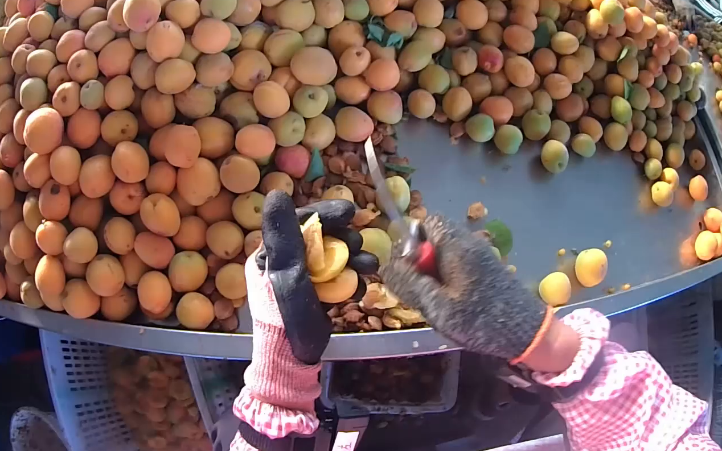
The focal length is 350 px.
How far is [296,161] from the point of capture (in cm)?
42.2

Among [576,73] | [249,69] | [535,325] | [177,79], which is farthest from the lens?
[576,73]

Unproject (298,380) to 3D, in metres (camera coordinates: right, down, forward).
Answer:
(-0.045, 0.114, 0.235)

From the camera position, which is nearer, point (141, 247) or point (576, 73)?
point (141, 247)

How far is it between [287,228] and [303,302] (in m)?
0.051

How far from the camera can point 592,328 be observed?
8.28 inches

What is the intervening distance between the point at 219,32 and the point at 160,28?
70 mm

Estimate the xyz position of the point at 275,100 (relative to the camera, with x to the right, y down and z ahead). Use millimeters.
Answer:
(-99, -144, 378)

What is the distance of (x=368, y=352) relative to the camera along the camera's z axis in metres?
0.331

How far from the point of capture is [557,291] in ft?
1.231

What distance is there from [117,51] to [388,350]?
45.1cm

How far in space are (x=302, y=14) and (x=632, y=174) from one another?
1.999 ft

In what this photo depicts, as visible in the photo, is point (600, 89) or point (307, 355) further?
point (600, 89)

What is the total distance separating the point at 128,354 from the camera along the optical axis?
62.4cm

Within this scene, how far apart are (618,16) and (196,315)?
2.550ft

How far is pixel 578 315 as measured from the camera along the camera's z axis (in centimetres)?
23.2

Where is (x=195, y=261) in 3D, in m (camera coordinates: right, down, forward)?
(-0.185, 0.043, 0.362)

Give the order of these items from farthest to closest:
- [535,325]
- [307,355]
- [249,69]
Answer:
[249,69] → [307,355] → [535,325]

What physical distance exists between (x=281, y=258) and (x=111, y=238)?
0.235 m

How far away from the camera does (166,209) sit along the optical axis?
33.3 cm

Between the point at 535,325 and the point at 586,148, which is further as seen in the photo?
the point at 586,148

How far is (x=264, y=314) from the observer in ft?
0.756

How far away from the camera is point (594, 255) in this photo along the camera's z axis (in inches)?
15.49
